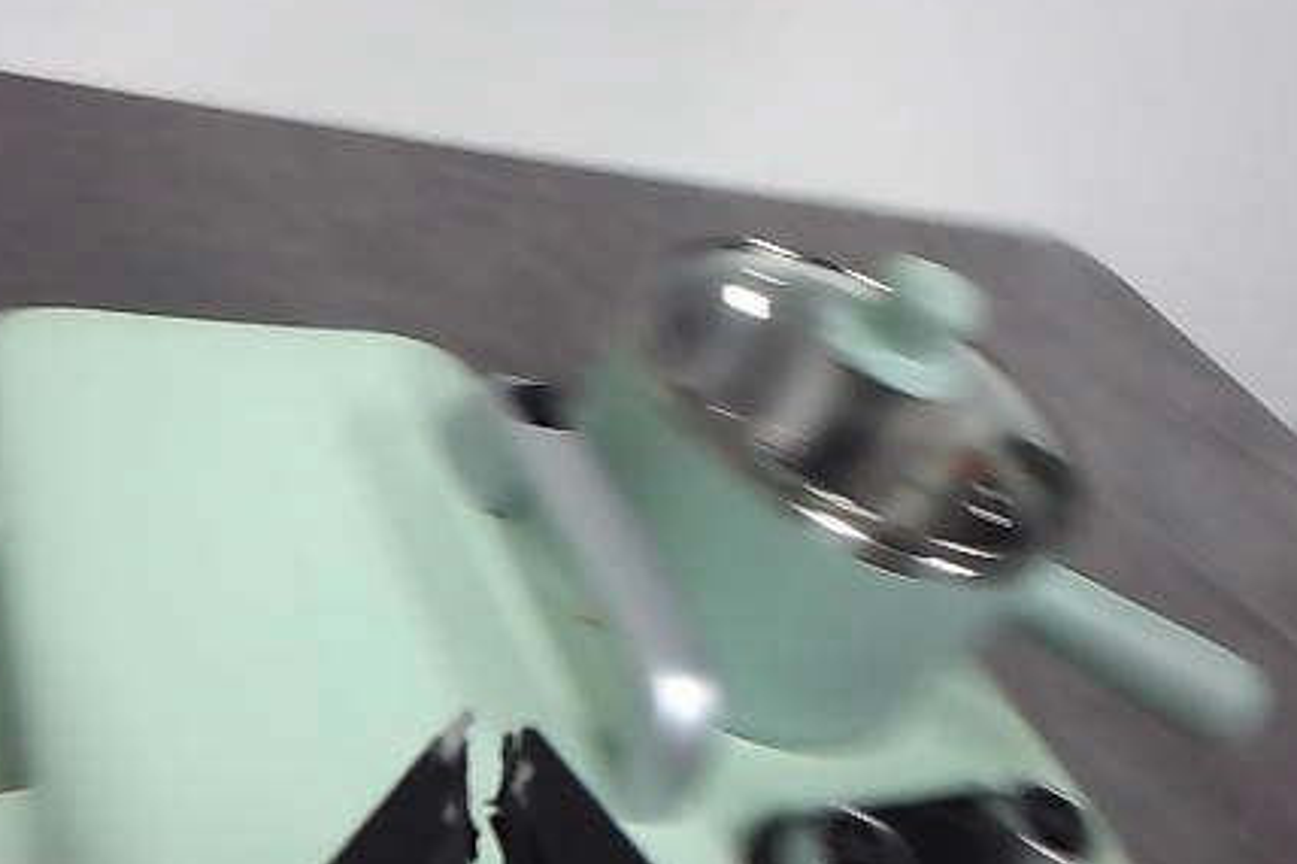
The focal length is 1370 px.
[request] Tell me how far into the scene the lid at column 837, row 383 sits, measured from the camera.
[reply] 42.2 centimeters
